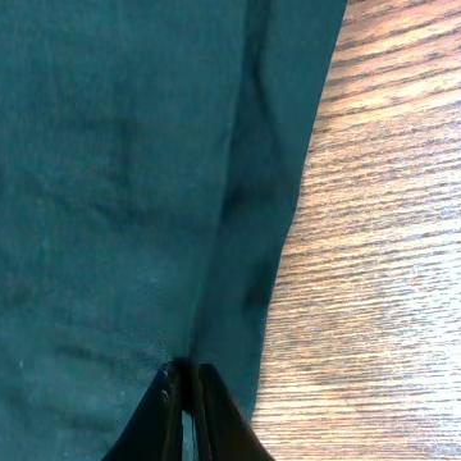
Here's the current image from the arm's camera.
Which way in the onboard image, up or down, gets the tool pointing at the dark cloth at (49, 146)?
Up.
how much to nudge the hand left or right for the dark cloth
Left 4.3cm.
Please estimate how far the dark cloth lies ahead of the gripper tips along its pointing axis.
About 4.8cm.
